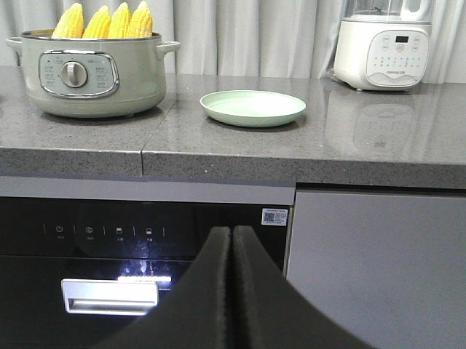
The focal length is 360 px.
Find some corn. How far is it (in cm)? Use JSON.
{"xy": [106, 22], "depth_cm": 72.9}
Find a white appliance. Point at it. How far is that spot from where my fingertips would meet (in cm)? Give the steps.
Where the fingertips would meet: pixel (232, 253), depth: about 12.0 cm
White appliance: pixel (384, 43), depth: about 85.4 cm
Forward = object depth - fingertip depth = 85.4 - 12.0 = 73.4 cm
Right of the fingertips: about 35.8 cm
Down from the fingertips: about -31.5 cm
Straight-line distance = sqrt(forward^2 + right^2 + down^2) = sqrt(73.4^2 + 35.8^2 + (-31.5)^2) = 87.5 cm
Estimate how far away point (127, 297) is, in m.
0.642
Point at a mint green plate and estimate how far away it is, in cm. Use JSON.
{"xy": [253, 107], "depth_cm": 72.1}
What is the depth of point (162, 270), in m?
0.616
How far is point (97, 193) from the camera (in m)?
0.555
